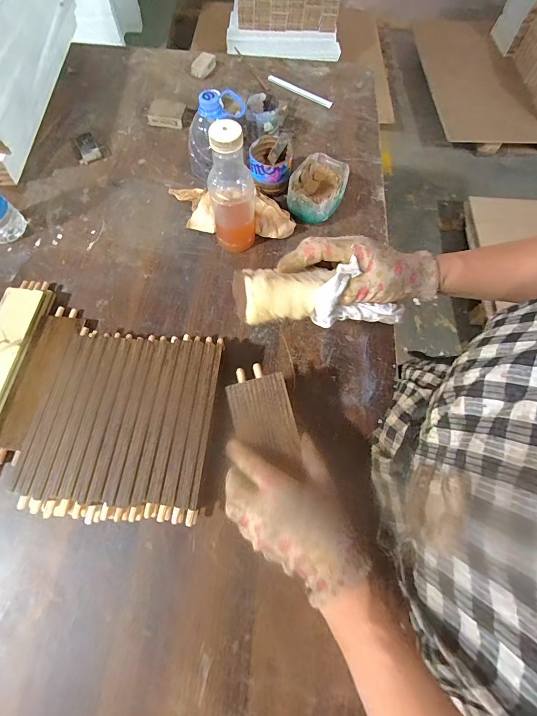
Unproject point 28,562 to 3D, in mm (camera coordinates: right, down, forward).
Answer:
(-263, 212, 428)

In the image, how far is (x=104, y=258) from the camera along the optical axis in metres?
0.540

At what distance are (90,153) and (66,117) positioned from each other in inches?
5.36

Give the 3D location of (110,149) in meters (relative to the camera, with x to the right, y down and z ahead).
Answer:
(-0.302, -0.401, 0.598)

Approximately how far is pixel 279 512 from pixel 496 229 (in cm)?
157.9

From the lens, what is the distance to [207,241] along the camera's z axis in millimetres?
556

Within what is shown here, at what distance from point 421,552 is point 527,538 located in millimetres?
81

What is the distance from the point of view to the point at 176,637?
1.373 ft

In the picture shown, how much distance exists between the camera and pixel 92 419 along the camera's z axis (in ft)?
1.343

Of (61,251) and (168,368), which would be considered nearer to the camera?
(168,368)

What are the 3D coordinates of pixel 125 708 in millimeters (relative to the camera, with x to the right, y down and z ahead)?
(-137, 320, 400)

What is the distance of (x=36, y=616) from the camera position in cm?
41.8

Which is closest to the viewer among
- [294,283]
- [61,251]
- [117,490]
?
[294,283]

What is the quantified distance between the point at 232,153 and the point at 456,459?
0.371 metres

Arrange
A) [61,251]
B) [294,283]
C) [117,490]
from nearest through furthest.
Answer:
[294,283]
[117,490]
[61,251]

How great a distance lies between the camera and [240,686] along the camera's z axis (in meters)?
0.408

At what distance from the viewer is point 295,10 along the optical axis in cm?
127.2

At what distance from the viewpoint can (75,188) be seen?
1.898ft

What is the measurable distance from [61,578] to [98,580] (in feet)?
0.131

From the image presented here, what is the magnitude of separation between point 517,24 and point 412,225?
1.049m

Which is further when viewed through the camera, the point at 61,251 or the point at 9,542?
the point at 61,251

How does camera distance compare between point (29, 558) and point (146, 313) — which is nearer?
point (29, 558)

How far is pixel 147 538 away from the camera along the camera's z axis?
0.438 m
